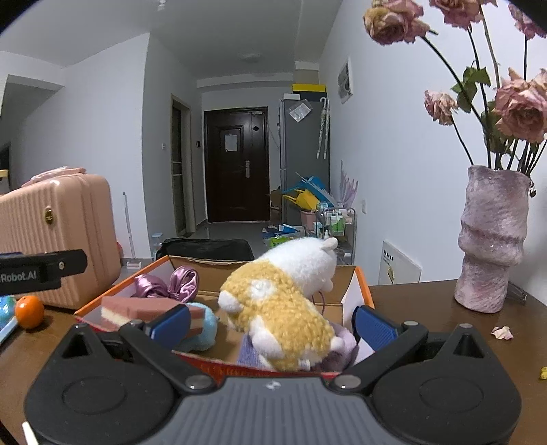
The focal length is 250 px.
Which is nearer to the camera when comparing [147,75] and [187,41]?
[147,75]

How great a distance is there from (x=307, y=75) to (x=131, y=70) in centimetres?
231.4

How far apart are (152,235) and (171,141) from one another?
1368mm

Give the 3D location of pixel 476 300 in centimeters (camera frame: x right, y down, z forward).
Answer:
(34.3, 9.1, 32.2)

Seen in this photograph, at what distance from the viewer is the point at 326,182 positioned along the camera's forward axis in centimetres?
281.4

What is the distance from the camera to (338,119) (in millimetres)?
2192

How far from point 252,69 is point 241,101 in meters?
0.704

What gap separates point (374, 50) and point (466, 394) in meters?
1.695

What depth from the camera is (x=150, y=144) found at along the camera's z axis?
2.427 m

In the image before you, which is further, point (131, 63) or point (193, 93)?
point (193, 93)

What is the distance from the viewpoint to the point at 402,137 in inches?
39.70

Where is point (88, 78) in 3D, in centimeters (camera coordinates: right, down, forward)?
(-223.8, -202.3, 190.8)

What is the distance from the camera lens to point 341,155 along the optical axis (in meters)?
2.208

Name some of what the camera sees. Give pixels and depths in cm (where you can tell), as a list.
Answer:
- pink-and-cream sponge [137,308]: 20.0 cm
- purple satin scrunchie [171,284]: 35.7 cm
- yellow-and-white plush toy [284,305]: 17.9 cm
- light blue plush [210,329]: 29.1 cm
- orange-edged cardboard box [362,289]: 30.1 cm
- pink ribbed case [51,236]

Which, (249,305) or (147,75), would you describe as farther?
(147,75)

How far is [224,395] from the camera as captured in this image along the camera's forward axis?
5.1cm

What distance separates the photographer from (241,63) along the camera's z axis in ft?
10.608

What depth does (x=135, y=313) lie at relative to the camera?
193mm
